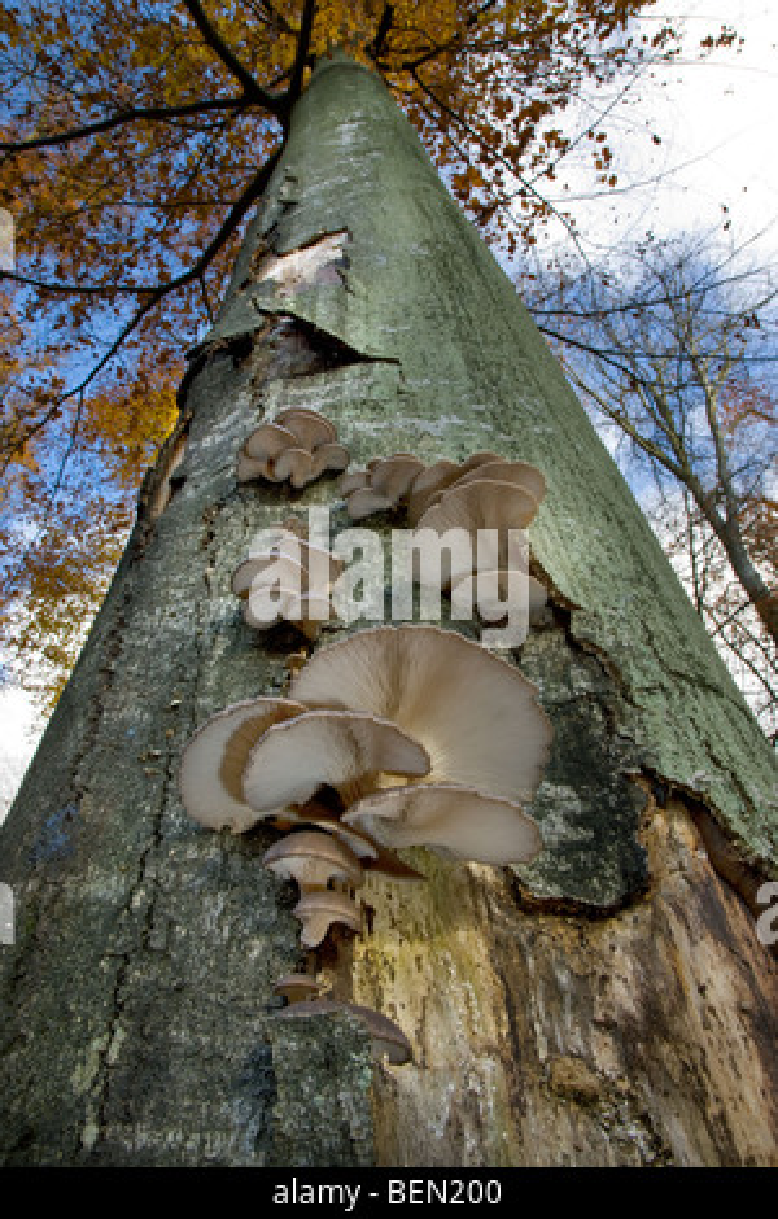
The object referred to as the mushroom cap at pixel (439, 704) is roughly 5 inches long.
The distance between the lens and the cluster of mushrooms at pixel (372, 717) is 16 inches.
